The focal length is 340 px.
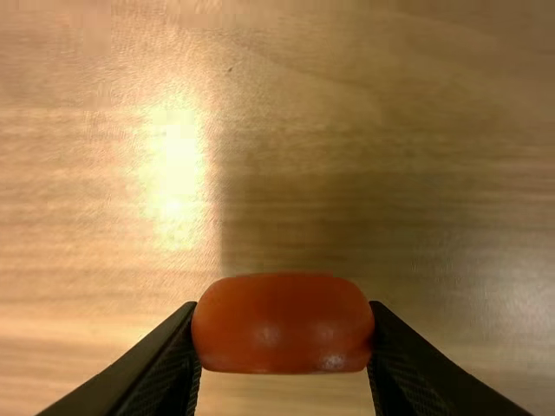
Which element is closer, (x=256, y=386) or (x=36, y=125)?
(x=36, y=125)

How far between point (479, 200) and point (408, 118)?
0.116 ft

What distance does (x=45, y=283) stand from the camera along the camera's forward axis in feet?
0.377

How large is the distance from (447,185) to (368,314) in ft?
0.158

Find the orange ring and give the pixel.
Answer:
[281, 326]

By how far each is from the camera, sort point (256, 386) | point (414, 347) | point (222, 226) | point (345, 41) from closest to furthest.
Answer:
point (414, 347) < point (345, 41) < point (222, 226) < point (256, 386)

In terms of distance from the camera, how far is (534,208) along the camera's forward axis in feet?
0.340

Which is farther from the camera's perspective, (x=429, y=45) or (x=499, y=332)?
(x=499, y=332)

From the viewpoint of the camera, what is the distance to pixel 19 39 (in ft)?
0.280

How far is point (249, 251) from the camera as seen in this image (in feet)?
0.359

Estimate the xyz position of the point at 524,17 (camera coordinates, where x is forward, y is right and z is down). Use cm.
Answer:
(8.3, 6.0, -4.7)

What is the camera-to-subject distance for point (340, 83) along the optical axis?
8.9cm

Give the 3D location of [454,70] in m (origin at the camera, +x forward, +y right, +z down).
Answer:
(0.088, 0.046, -0.036)

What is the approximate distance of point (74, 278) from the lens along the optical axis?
11.4cm

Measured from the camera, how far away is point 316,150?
97 mm

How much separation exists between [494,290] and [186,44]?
0.124 meters

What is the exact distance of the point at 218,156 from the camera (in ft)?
0.319

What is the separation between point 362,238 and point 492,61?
0.060m
